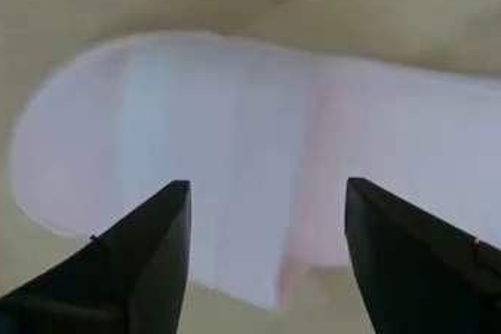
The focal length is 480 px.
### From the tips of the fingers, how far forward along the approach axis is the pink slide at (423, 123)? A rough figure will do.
10 centimetres.

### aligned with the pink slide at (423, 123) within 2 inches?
No.

